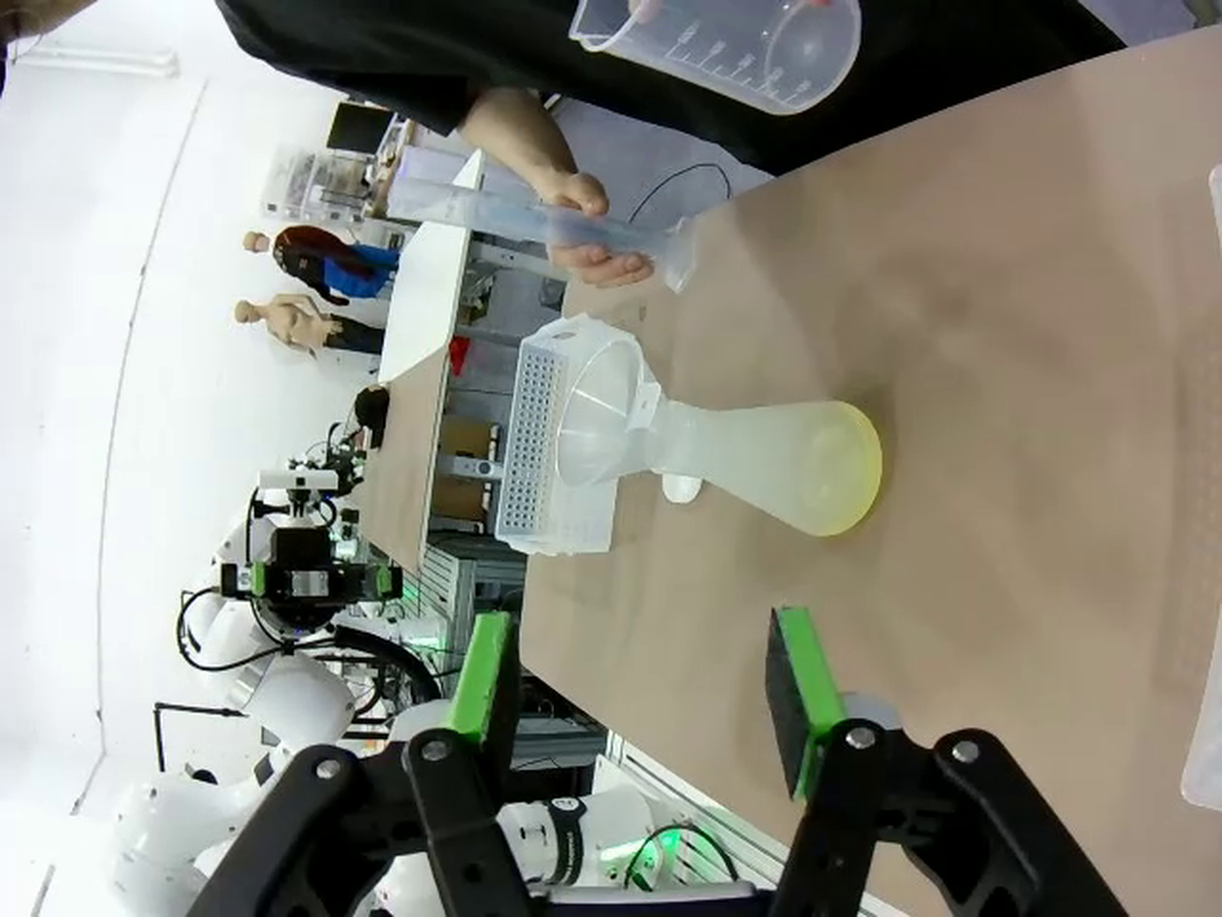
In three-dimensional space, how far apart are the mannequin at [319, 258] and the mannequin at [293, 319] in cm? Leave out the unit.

39.9

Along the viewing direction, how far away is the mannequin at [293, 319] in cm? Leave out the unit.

366.0

